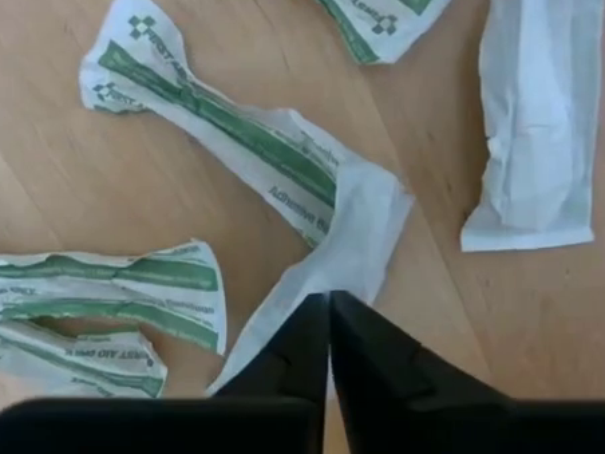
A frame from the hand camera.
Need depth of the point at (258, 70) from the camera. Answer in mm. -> roughly 104 millimeters
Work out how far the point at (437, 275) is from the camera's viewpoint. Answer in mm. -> roughly 119 millimeters
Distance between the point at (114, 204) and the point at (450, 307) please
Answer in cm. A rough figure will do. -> roughly 10 centimeters
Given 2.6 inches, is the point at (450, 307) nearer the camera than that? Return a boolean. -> false
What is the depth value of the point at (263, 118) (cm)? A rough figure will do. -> roughly 11 centimeters
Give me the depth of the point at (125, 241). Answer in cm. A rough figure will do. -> roughly 12 centimeters
